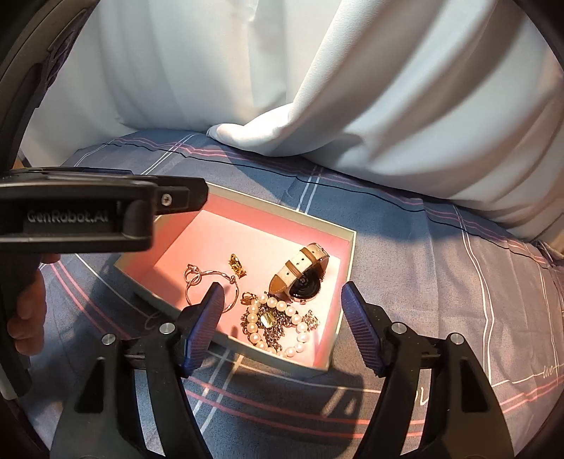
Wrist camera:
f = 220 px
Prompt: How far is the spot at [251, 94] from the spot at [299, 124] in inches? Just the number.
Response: 7.9

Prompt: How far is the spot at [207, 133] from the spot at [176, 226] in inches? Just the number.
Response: 12.5

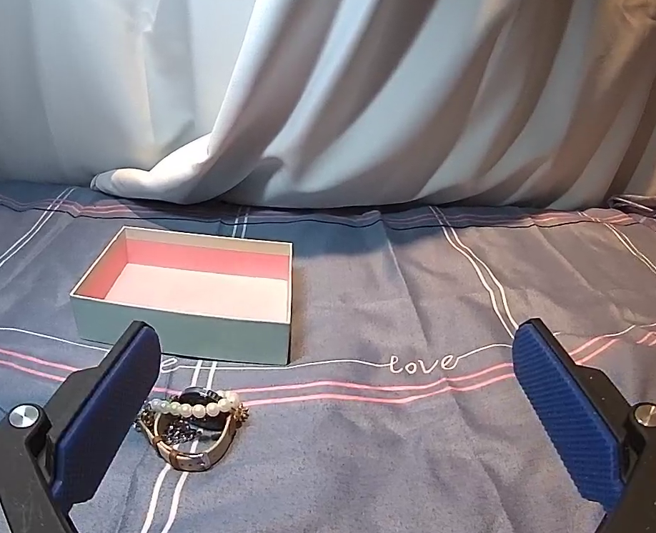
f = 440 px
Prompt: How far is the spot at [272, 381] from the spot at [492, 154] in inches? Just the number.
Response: 18.9

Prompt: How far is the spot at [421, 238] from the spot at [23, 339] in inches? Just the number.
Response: 20.4

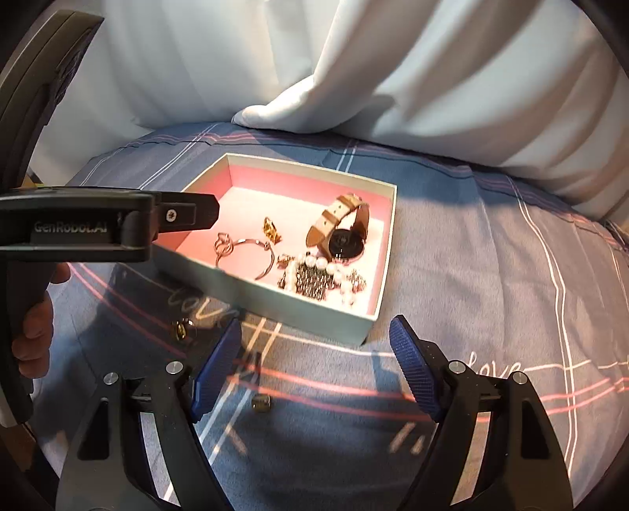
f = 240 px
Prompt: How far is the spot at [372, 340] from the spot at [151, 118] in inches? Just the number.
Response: 27.9

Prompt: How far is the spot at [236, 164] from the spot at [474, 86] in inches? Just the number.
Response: 12.5

